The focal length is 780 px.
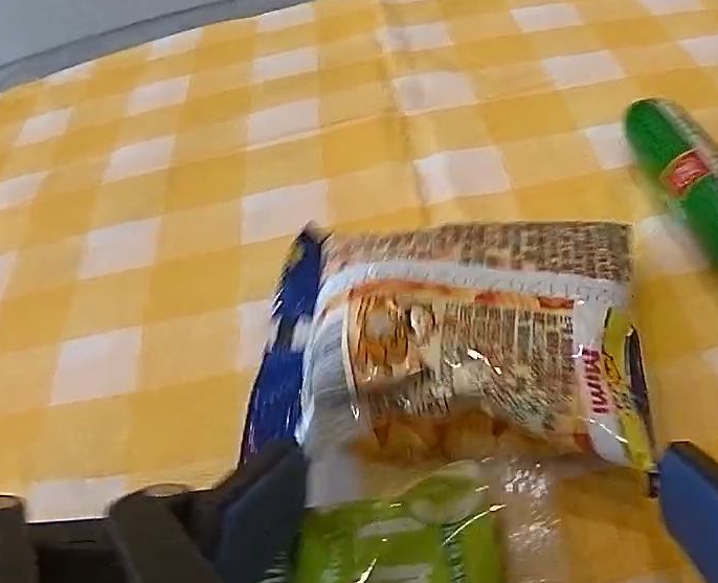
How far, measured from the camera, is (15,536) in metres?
0.087

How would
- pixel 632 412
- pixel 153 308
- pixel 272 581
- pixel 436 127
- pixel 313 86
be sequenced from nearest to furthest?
pixel 272 581
pixel 632 412
pixel 153 308
pixel 436 127
pixel 313 86

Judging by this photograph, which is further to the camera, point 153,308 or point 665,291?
point 153,308

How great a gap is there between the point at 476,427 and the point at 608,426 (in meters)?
0.027

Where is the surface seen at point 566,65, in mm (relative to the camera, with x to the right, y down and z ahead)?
(80, -89, 290)

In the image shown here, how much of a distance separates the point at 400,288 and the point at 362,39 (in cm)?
19.7

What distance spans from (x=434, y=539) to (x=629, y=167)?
154 mm

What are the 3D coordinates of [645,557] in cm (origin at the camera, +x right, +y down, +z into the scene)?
(5.8, 5.6, 14.8)

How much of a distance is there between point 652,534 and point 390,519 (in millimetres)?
59

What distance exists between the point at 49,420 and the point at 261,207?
0.099m

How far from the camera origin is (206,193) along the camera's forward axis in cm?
27.4

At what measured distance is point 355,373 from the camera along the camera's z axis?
0.539 feet

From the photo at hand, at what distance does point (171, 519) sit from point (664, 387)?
128 millimetres

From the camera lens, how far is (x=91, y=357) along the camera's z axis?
0.740ft

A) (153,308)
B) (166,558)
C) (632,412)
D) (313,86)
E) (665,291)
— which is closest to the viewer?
(166,558)

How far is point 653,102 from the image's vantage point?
0.747ft

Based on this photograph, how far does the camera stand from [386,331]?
0.167 metres

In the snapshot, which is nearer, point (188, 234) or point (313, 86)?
point (188, 234)

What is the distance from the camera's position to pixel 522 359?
0.156 meters

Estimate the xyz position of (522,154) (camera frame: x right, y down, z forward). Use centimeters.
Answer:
(5.4, -4.6, 25.4)

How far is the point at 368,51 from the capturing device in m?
0.326

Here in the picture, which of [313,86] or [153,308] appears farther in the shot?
[313,86]

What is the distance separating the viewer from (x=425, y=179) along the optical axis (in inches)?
10.02
